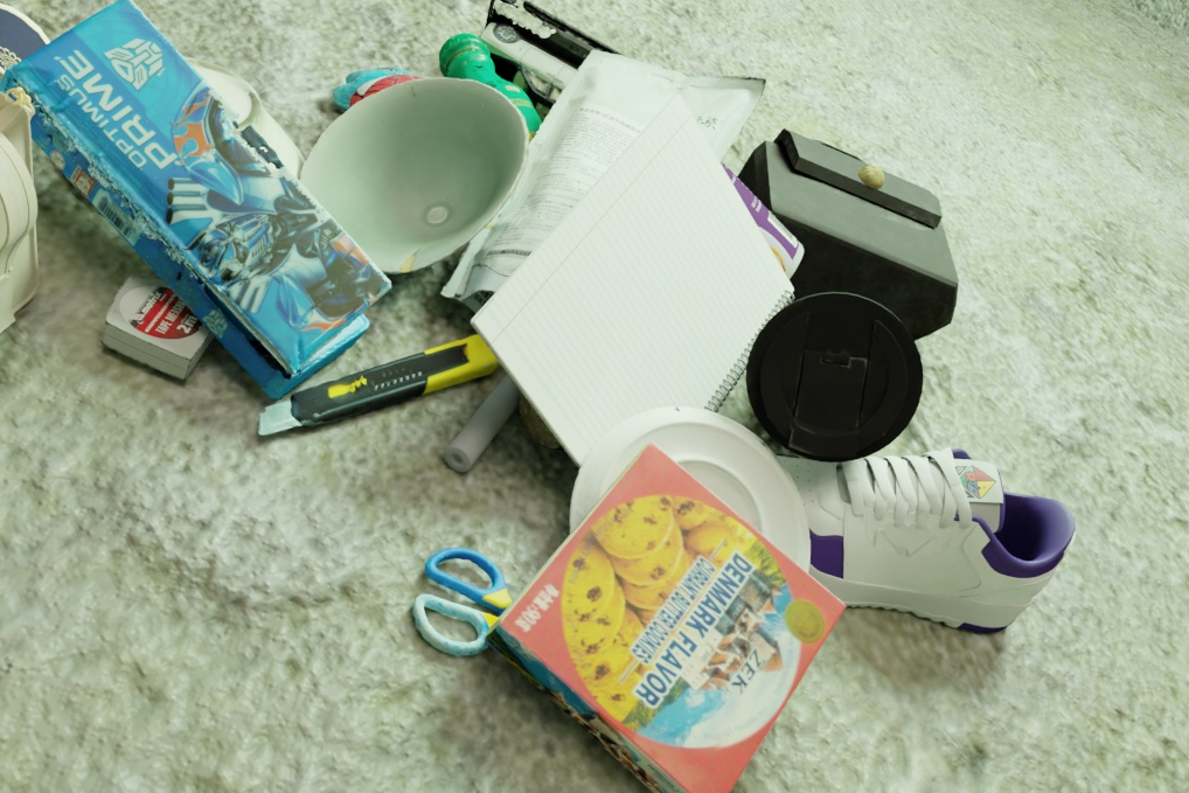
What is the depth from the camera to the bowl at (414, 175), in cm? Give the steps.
Opposite edges: (346, 233), (499, 92)
True size parallel to the image plane ≈ 15.2 cm
Size in the image = sqrt((499 - 346)^2 + (233 - 92)^2) = 208 px
Focal length ≈ 1070 px
Depth = focal length * true size / size in the image = 1070 * 15.2 / 208 = 78.2 cm
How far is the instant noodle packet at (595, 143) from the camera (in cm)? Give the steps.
Opposite edges: (446, 284), (763, 89)
True size parallel to the image plane ≈ 27.0 cm
Size in the image = sqrt((763 - 446)^2 + (284 - 89)^2) = 372 px
Depth = focal length * true size / size in the image = 1070 * 27.0 / 372 = 77.7 cm
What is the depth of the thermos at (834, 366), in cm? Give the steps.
Opposite edges: (746, 376), (922, 376)
True size parallel to the image plane ≈ 12.4 cm
Size in the image = 922 - 746 = 176 px
Depth = focal length * true size / size in the image = 1070 * 12.4 / 176 = 75.4 cm
